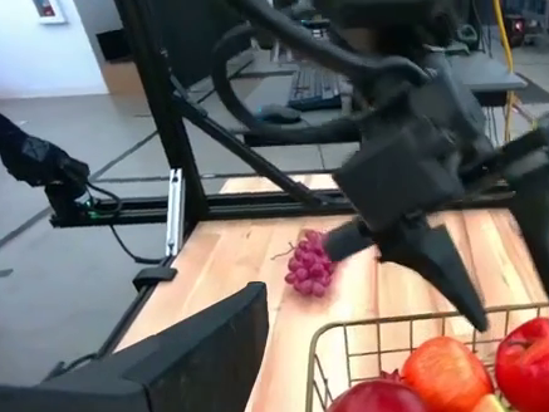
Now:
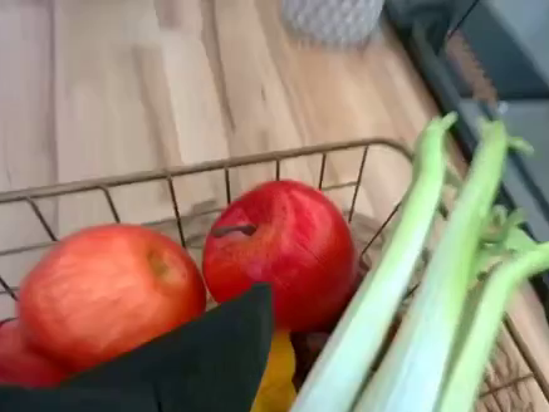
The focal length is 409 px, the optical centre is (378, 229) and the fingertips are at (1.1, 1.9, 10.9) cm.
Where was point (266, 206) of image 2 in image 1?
[537, 330]
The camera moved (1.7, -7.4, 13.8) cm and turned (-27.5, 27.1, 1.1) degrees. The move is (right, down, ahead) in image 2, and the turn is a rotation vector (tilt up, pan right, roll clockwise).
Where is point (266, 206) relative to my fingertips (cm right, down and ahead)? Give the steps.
Match in image 1: (537, 330)
Lens distortion: small
Corrected for the turn = (537, 330) rotated by (27.5, -27.1, -1.1) degrees = (332, 125)
Shift in y = 125 - 206 = -81 px
Pixels from centre = 125 - 229 = -104 px
Depth = (focal length × move down - pixels from centre × move ahead) / shift = (409 × (-7.4) - (-104) × 13.8) / (-81) = (-3026.6 - (-1435.2)) / (-81) = -1591.4 / (-81) = 19.6 cm
Right of the camera = (x - centre x) × depth / focal length = (266 - 378) × 19.6 / 409 = -5.4 cm
Down from the camera = (y - centre y) × depth / focal length = (206 - 229) × 19.6 / 409 = -1.1 cm
From the fingertips = (right, down, depth) - fingertips = (-5.4, -1.1, 19.6) - (1.1, 1.9, 10.9) = (-6.5, -3.0, 8.7) cm
If I closed now, would that point be between the fingertips? no
